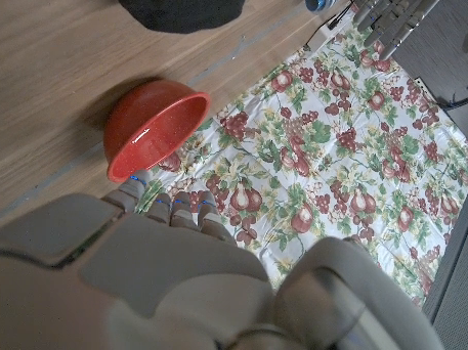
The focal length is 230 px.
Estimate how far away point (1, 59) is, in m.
0.14
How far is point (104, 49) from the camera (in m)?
0.19
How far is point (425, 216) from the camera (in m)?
0.81
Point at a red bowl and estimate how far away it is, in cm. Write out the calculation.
Position in the image: (159, 114)
Edge pixels: (105, 153), (195, 92)
Size in pixels = √((195 − 105)² + (153 − 92)²) = 109 px
Actual size ≈ 11.9 cm
Depth = focal length × actual size / size in pixels = 230 × 11.9 / 109 = 25.1 cm
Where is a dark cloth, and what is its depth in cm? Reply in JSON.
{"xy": [174, 6], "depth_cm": 13.7}
